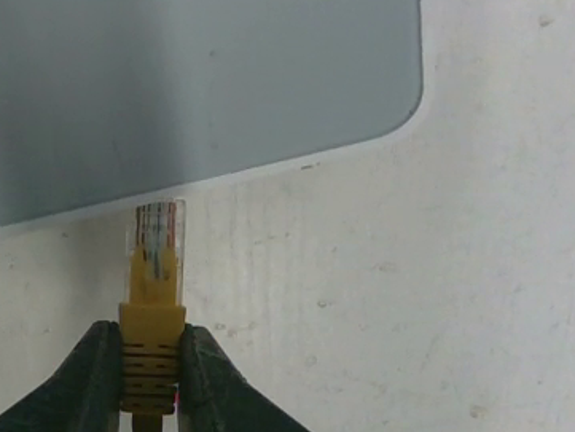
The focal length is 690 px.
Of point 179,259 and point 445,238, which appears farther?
point 445,238

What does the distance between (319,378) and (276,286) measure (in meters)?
0.032

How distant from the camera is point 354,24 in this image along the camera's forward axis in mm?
125

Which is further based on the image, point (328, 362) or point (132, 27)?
point (328, 362)

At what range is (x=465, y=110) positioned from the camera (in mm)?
161

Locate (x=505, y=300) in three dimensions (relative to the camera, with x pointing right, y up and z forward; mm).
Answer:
(54, -22, 187)

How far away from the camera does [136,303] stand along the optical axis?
13.3 cm

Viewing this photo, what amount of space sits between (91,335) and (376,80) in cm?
7.1

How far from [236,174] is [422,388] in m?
0.095

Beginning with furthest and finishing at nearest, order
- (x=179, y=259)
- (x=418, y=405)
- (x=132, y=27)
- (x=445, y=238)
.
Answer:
1. (x=418, y=405)
2. (x=445, y=238)
3. (x=179, y=259)
4. (x=132, y=27)

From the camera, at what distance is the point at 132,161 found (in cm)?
12.4

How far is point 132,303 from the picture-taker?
0.133 metres

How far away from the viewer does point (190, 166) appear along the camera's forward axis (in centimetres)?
12.7

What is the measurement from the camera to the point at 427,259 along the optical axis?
17.6 cm

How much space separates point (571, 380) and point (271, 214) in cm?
10.4

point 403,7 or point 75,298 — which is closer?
point 403,7

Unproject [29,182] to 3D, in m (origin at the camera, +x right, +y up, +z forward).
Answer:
(-0.047, 0.006, 0.121)

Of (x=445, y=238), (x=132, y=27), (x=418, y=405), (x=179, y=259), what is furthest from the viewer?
(x=418, y=405)

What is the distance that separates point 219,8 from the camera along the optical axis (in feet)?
0.384

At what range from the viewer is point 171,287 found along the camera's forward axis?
5.30 inches

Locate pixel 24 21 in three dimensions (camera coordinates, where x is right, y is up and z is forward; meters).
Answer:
(-0.043, 0.032, 0.110)

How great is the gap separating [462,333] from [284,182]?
0.068m
